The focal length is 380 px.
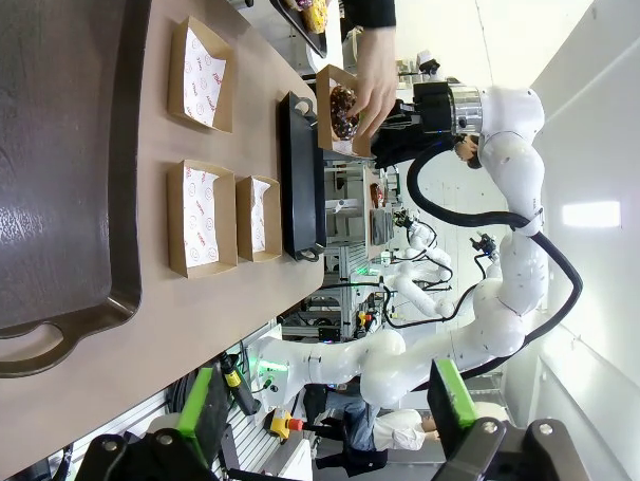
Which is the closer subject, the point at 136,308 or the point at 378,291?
the point at 136,308

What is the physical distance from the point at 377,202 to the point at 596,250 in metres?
1.81

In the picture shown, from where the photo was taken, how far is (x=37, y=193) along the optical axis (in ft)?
0.84

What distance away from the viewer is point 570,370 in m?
2.75

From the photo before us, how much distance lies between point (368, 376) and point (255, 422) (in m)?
0.34

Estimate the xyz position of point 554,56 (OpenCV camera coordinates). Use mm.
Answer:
(2247, -1775, 2881)

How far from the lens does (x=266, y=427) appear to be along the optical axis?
104.7 cm

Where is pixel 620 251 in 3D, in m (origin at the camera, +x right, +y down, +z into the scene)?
(2.081, 0.064, 2.071)

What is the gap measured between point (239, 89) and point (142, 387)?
506mm

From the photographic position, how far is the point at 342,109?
592 millimetres

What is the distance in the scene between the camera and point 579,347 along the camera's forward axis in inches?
103.62

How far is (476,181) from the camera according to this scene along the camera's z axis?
16.007 feet

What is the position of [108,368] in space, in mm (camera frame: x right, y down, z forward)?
(-212, 127, 328)

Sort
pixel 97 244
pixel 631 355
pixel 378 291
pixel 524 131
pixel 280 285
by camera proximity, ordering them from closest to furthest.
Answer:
1. pixel 97 244
2. pixel 524 131
3. pixel 280 285
4. pixel 631 355
5. pixel 378 291

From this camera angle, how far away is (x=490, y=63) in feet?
12.58

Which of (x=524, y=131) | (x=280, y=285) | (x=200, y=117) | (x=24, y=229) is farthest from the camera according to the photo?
(x=280, y=285)

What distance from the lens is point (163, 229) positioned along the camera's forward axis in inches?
17.13

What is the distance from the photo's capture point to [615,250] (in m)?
2.15

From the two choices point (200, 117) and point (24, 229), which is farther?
point (200, 117)

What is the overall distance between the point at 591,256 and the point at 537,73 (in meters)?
2.31

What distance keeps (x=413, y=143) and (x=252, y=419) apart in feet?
2.66

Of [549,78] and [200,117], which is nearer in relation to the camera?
[200,117]

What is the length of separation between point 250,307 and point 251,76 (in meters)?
0.43
